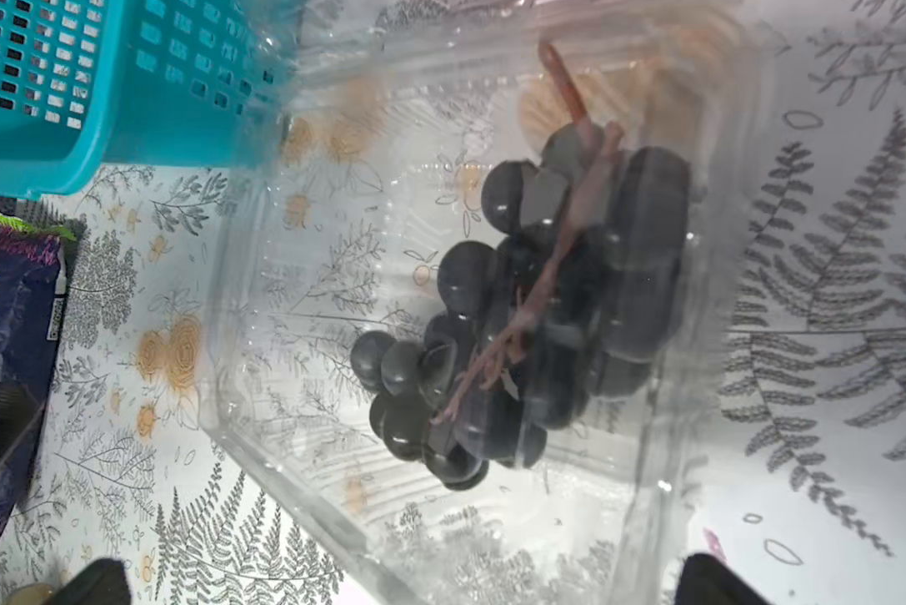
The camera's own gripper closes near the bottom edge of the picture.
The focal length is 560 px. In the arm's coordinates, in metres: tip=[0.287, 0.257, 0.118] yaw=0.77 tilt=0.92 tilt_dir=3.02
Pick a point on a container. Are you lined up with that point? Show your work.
Container: pixel (518, 562)
Going straight down, the gripper lands at: (613, 501)
Offset right in the picture: about -0.034 m
Offset up in the picture: about -0.022 m
Picture right, in the arm's axes = (cos(yaw), sin(yaw)) = (cos(0.77), sin(0.77)) = (0.718, 0.696)
Picture up, in the arm's axes = (-sin(yaw), cos(yaw)) = (-0.696, 0.718)
Move = offset right * picture right + offset up * picture up = -0.034 * (0.718, 0.696) + (-0.022) * (-0.696, 0.718) = (-0.009, -0.039) m
Target = tip + move = (0.287, 0.257) + (-0.009, -0.039) = (0.278, 0.218) m
Length of the move = sqrt((-0.009)^2 + (-0.039)^2) = 0.040 m
Lined up (within 0.02 m)? 0.040 >= 0.02, so no
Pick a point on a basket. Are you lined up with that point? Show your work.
Basket: pixel (107, 61)
Going straight down, the gripper lands at: (613, 501)
Offset right in the picture: about -0.133 m
Offset up in the picture: about 0.139 m
Picture right, in the arm's axes = (cos(yaw), sin(yaw)) = (cos(0.77), sin(0.77)) = (0.718, 0.696)
Picture up, in the arm's axes = (-sin(yaw), cos(yaw)) = (-0.696, 0.718)
Move = offset right * picture right + offset up * picture up = -0.133 * (0.718, 0.696) + 0.139 * (-0.696, 0.718) = (-0.192, 0.007) m
Target = tip + move = (0.287, 0.257) + (-0.192, 0.007) = (0.095, 0.264) m
Length of the move = sqrt((-0.192)^2 + 0.007^2) = 0.192 m
Lined up (within 0.02 m)? 0.192 >= 0.02, so no
